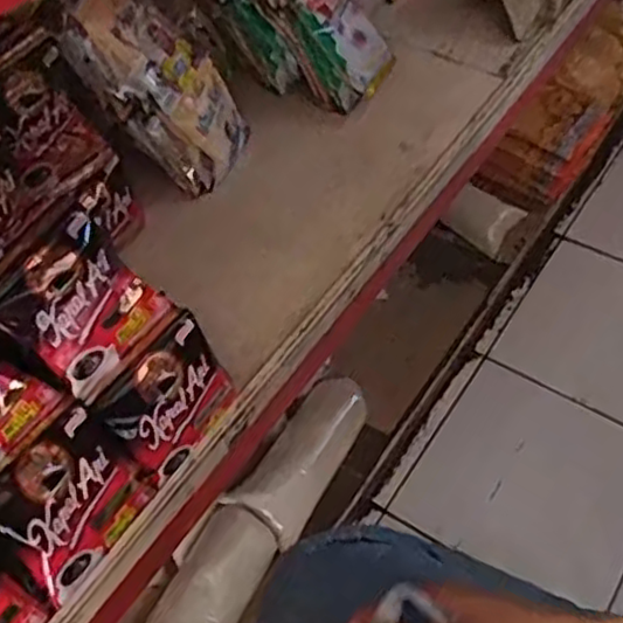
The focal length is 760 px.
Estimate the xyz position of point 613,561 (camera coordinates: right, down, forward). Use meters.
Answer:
(0.399, 0.330, 0.985)

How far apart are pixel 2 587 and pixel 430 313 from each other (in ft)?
2.670

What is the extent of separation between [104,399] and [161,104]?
10.42 inches

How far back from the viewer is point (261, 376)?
0.551m

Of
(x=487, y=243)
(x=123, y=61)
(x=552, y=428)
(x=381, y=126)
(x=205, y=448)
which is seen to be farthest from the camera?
(x=487, y=243)

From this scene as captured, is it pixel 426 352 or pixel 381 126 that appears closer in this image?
pixel 381 126

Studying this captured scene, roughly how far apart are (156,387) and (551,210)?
920mm

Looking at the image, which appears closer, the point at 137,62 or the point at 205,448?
the point at 205,448

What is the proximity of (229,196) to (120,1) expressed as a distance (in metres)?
0.178

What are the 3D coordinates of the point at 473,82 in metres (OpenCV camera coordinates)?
(0.160, -0.225, 0.759)

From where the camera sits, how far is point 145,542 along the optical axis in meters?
0.490

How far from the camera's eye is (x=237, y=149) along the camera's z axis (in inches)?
27.34

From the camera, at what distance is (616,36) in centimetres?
130.7

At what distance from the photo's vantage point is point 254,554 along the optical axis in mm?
861

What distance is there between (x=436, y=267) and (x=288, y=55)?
0.525 metres

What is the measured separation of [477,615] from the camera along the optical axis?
1.265ft

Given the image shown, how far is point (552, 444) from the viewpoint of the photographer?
3.484 feet

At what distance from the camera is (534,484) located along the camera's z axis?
103.5 centimetres

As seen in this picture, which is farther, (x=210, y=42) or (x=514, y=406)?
(x=514, y=406)

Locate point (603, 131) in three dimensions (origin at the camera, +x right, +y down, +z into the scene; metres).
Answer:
(0.468, -0.288, 1.225)

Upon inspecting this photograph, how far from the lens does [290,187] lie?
0.691 m

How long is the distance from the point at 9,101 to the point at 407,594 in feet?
1.356

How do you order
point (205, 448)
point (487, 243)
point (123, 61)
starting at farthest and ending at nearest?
point (487, 243)
point (123, 61)
point (205, 448)
